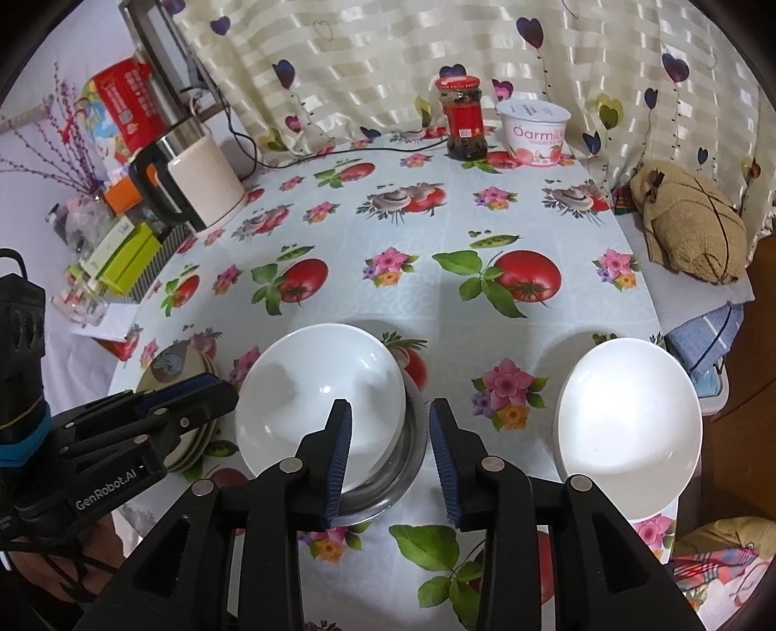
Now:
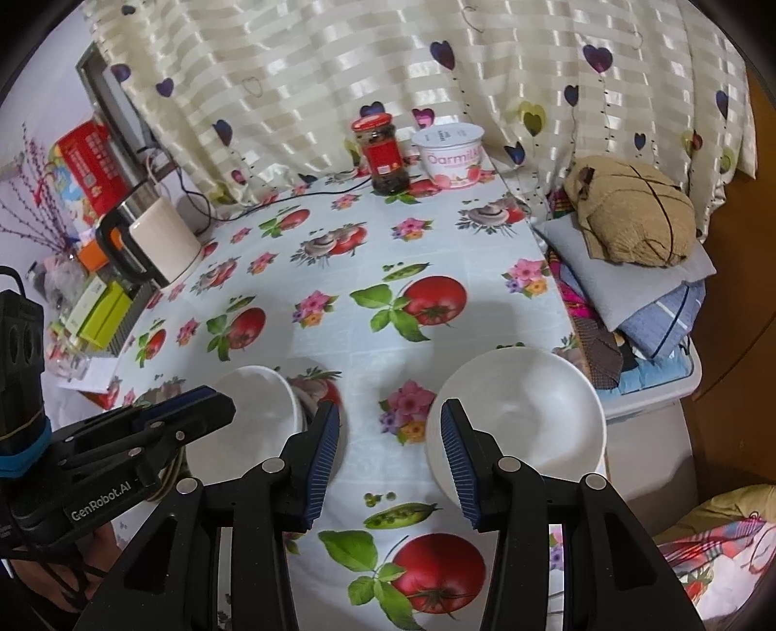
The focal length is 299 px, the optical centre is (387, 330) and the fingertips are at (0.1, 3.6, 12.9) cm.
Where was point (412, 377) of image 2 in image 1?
[508, 356]
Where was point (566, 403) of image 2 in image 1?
[670, 403]
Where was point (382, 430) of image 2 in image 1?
[476, 412]
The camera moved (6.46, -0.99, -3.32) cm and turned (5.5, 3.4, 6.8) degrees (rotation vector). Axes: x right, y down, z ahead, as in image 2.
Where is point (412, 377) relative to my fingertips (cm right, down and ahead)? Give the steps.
In image 1: (508, 356)
Lens distortion: too large to triangulate
Estimated depth ~ 25.9 cm
Right of the camera = (x - centre x) * depth / focal length = (412 - 387) * 25.9 / 299 = 2.2 cm
Down from the camera = (y - centre y) * depth / focal length = (377 - 330) * 25.9 / 299 = 4.1 cm
Offset = (right, down, depth) - fingertips = (2.2, 4.1, 25.9) - (0.1, 3.6, 12.9) = (2.1, 0.5, 13.0) cm
Between the fingers? no
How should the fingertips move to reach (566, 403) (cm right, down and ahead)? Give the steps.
In image 1: (670, 403)
Lens distortion: too large to triangulate
Estimated depth ~ 16.4 cm
Right of the camera ~ 11.6 cm
Down from the camera ~ 4.7 cm
Offset = (right, down, depth) - fingertips = (11.6, 4.7, 16.4) - (0.1, 3.6, 12.9) = (11.5, 1.1, 3.5) cm
Between the fingers? no
